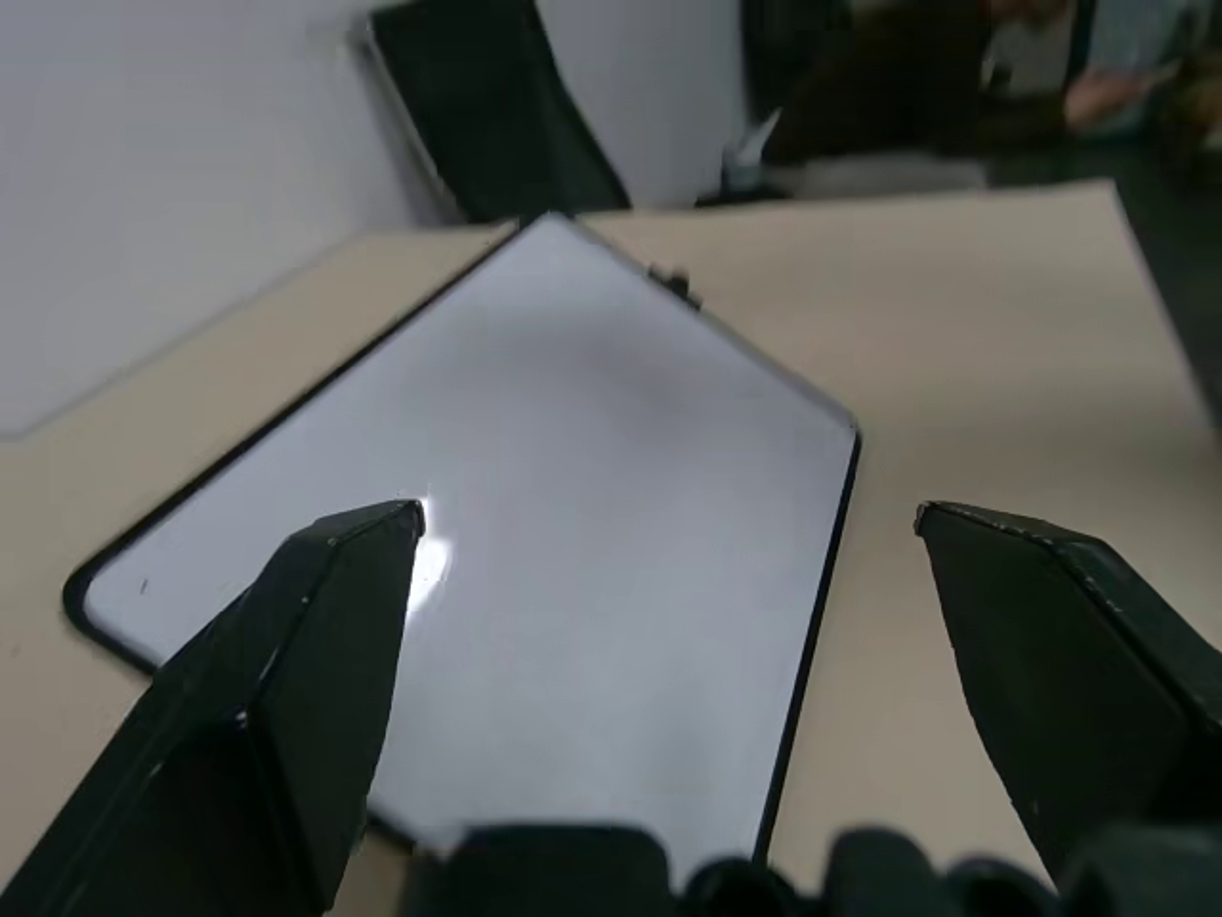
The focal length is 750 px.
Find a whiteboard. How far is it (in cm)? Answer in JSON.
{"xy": [631, 482], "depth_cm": 29.3}
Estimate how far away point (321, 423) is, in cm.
24.6
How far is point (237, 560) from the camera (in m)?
0.208
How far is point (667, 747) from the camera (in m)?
0.232
